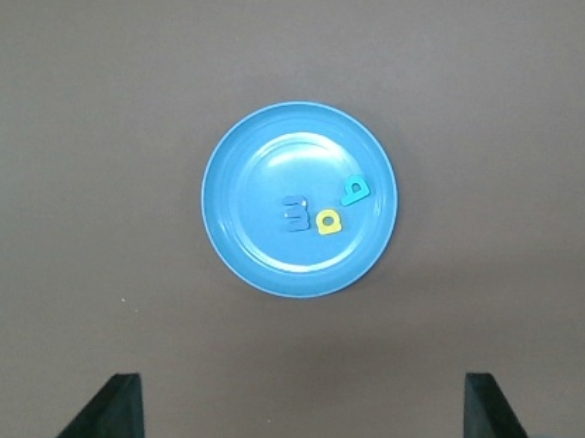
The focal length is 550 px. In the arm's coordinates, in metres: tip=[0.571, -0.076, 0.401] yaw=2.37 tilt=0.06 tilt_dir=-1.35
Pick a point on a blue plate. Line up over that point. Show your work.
Blue plate: at (254, 173)
Spot straight below the gripper: (348, 217)
Gap right in the image ~ -0.096 m
Gap up in the image ~ 0.047 m
Image right, in the arm's axes = (cos(yaw), sin(yaw)) = (cos(2.37), sin(2.37)) = (-0.717, 0.697)
Image up, in the arm's axes = (-sin(yaw), cos(yaw)) = (-0.697, -0.717)
Move = gap right * image right + gap up * image up = -0.096 * (-0.717, 0.697) + 0.047 * (-0.697, -0.717) = (0.036, -0.101) m
New position = tip + move = (0.571, -0.076) + (0.036, -0.101) = (0.607, -0.177) m
Length of the move = sqrt(0.036**2 + (-0.101)**2) = 0.107 m
Lined up before the move (within 0.02 m)? 0.107 >= 0.02, so no
